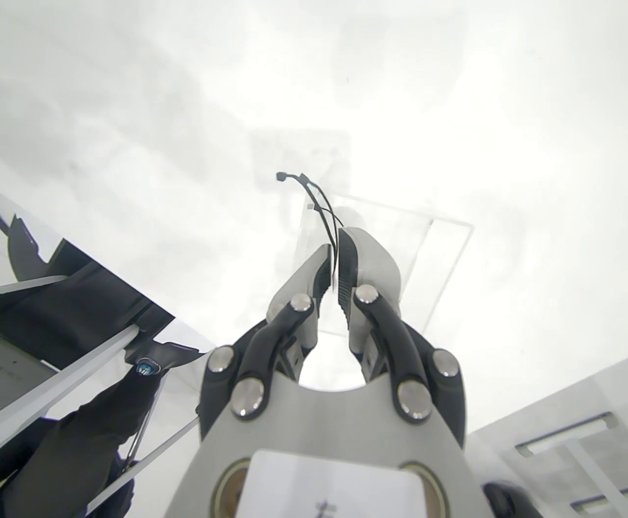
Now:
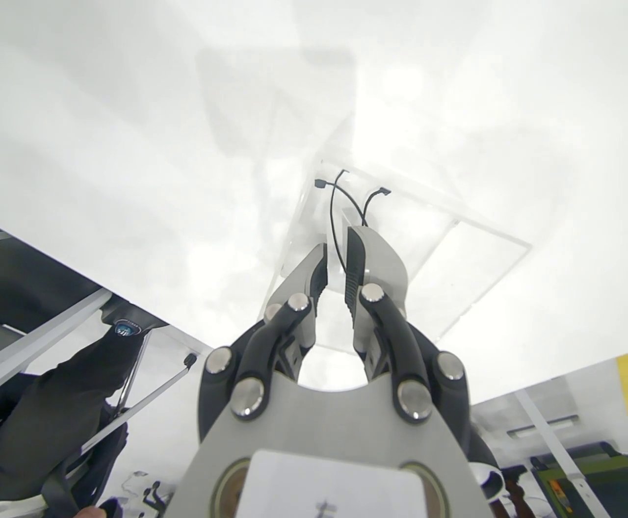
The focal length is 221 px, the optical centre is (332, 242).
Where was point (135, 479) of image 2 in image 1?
out of view
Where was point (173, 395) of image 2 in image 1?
[182, 452]
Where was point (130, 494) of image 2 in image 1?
out of view
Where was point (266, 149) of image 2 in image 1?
[284, 183]
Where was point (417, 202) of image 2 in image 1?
[400, 215]
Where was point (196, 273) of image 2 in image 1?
[227, 284]
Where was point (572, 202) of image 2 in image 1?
[526, 208]
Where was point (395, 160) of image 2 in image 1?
[378, 185]
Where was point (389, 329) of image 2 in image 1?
on the gripper
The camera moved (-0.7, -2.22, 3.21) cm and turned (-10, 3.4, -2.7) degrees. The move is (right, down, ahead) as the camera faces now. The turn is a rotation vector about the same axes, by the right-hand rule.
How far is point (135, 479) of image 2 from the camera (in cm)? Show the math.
Same point in image 1: out of view, so can't triangulate
Depth by eye ≈ 239.4 cm
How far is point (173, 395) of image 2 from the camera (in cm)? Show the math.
Same point in image 1: (182, 452)
Lens distortion: small
Without the rotation = (182, 452) rotated by (10, -3.4, 2.7) degrees = (176, 388)
Shift in y = 388 - 395 = -7 px, too small to triangulate
Depth by eye ≈ 151.6 cm
